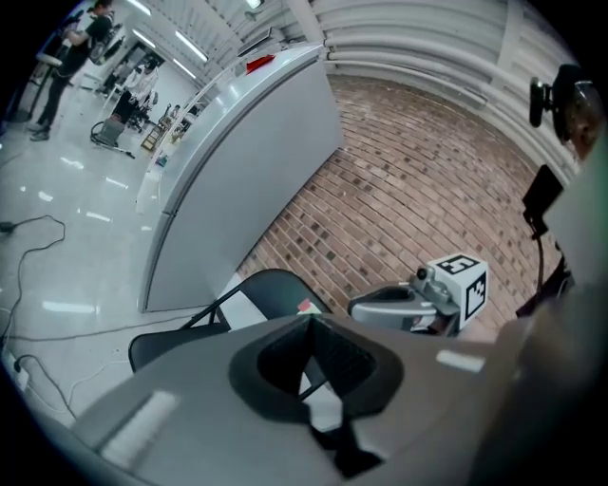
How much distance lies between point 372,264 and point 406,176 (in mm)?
517

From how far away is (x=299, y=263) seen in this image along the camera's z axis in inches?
31.35

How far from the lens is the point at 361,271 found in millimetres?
664

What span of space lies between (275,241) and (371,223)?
22.62 inches

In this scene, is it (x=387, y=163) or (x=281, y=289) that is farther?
(x=387, y=163)

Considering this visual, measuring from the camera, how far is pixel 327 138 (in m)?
0.662

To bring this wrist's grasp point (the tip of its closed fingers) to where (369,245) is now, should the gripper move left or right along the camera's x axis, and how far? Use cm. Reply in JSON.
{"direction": "right", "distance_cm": 29.4}

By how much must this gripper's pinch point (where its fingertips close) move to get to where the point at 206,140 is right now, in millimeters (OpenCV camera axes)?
(-317, -368, 218)

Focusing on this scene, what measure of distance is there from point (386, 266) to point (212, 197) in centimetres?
80.8

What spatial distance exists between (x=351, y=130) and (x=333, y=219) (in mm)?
682

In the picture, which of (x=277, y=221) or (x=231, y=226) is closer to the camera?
(x=231, y=226)

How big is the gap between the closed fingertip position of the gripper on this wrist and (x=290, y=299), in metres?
0.400

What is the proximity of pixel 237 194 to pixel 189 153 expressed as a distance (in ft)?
0.802

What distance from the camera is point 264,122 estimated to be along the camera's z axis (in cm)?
42.0

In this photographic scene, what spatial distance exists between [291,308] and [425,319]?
404mm

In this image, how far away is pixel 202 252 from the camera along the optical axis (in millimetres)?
611

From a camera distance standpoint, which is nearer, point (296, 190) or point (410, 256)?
point (410, 256)

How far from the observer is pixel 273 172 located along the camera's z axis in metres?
0.609

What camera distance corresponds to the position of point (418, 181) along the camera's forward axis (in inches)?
24.29

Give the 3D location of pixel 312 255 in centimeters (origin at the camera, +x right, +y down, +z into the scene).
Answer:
(2.5, 7.2, 77.7)

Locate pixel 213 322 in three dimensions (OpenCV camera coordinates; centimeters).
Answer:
(-40.5, 34.4, 50.5)

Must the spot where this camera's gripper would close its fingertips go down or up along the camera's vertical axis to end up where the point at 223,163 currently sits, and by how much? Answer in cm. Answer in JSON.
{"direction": "up", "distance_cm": 33.7}

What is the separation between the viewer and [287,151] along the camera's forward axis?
1.890 ft

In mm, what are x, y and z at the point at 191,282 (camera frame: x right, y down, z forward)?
(-656, 225, 665)

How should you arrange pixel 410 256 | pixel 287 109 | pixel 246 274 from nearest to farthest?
1. pixel 287 109
2. pixel 410 256
3. pixel 246 274

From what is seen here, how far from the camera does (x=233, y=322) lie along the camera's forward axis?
0.846 metres

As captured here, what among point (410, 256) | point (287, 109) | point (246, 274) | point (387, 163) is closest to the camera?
point (287, 109)
